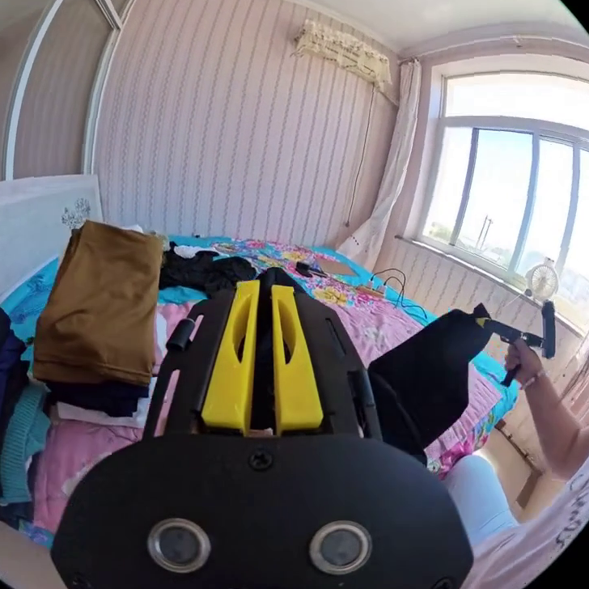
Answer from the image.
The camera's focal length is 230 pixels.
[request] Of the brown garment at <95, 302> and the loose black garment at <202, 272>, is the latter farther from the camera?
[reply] yes
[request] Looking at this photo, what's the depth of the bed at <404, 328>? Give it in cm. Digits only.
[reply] 121.3
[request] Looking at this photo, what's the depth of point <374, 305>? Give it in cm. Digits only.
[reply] 142.8
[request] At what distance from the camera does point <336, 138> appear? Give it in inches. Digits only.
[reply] 79.8
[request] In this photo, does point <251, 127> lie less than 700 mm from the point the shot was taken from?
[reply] no
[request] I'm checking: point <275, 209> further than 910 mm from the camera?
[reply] yes
